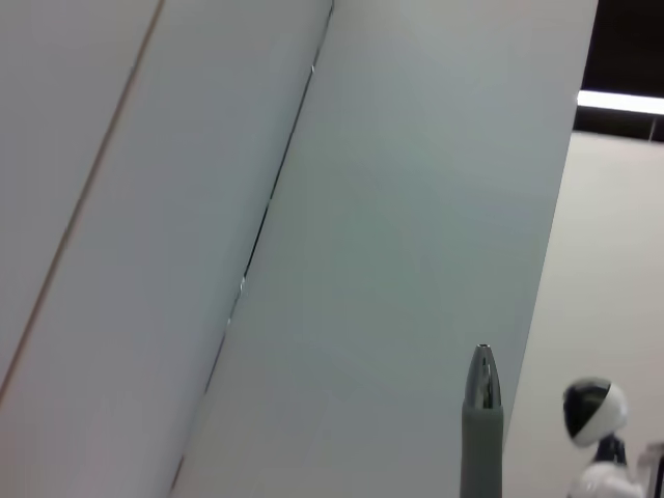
the point at (x=568, y=74) depth (from camera): 89.5cm
excess range of the point at (x=553, y=378) relative to the point at (x=91, y=419): 172.6cm
est. distance the point at (x=568, y=74) to the point at (x=634, y=424): 175.4cm
camera distance the point at (x=634, y=424) minus the point at (x=466, y=25): 128.2cm
